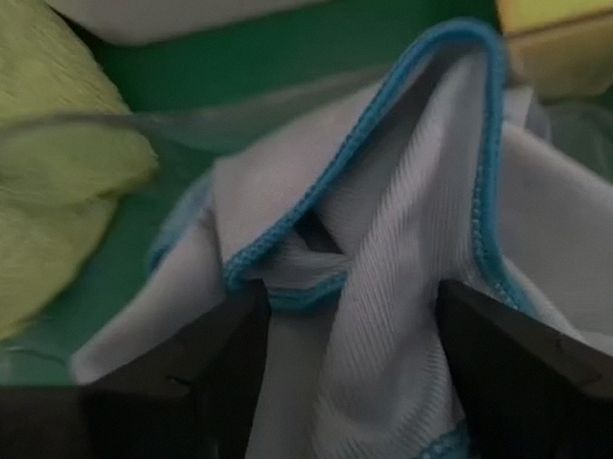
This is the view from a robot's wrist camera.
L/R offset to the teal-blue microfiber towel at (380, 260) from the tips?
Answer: right 0.3 centimetres
